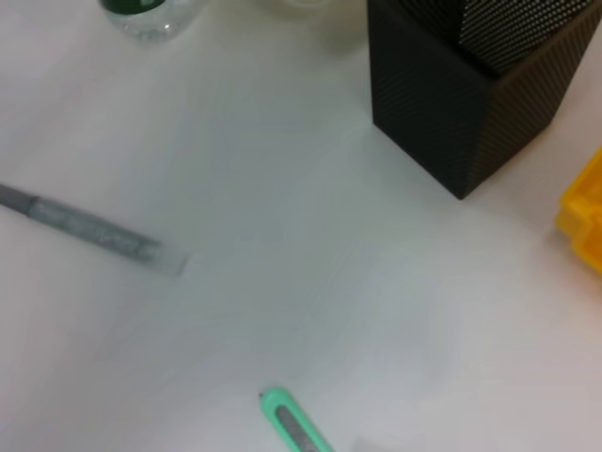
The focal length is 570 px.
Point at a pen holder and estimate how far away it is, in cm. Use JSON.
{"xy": [470, 94], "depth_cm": 22.7}
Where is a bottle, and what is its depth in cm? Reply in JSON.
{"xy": [146, 14], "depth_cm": 35.3}
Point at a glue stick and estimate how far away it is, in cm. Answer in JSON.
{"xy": [95, 231], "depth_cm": 32.6}
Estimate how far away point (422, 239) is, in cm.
30.6
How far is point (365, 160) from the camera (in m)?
0.33
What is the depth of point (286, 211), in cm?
32.3
